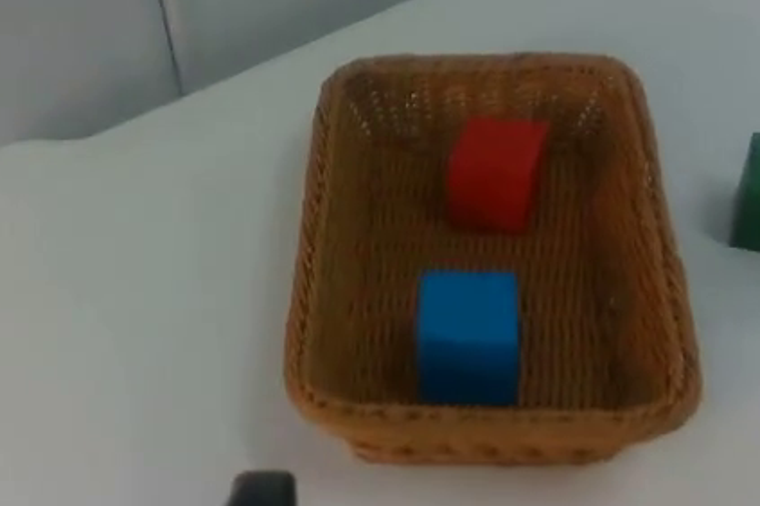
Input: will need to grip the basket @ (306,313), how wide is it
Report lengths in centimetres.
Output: 19.5 centimetres
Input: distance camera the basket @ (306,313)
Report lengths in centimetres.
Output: 55.9 centimetres
